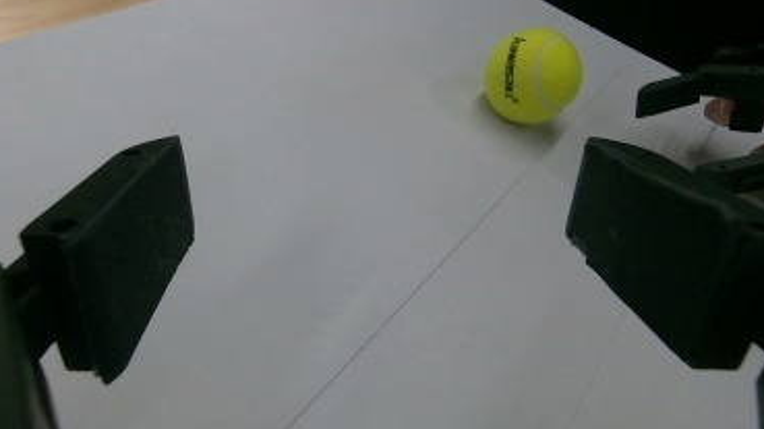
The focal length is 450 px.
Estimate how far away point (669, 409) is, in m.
0.223
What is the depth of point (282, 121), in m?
0.296
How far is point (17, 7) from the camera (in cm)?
35.1
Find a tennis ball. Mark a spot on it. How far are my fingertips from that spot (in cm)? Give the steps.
Where the fingertips would meet: at (371, 179), depth ≈ 10.8 cm
Tennis ball: at (533, 77), depth ≈ 29.9 cm
Ahead = object depth − fingertip depth = 29.9 − 10.8 = 19.1 cm
Right of the fingertips ≈ 11.6 cm
Down from the fingertips ≈ -7.6 cm
Straight-line distance = √(ahead² + right² + down²) = √(19.1² + 11.6² + (-7.6)²) = 23.6 cm
